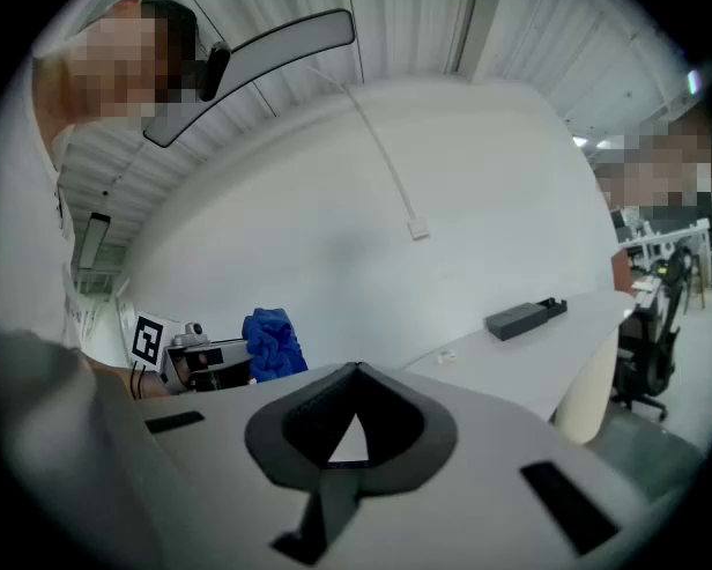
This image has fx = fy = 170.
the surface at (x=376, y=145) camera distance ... 83.9 cm
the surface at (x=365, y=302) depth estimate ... 84.3 cm
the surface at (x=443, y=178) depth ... 79.1 cm
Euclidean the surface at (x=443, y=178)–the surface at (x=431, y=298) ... 64.5 cm
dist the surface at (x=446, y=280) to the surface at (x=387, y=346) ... 43.1 cm
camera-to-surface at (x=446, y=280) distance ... 79.1 cm
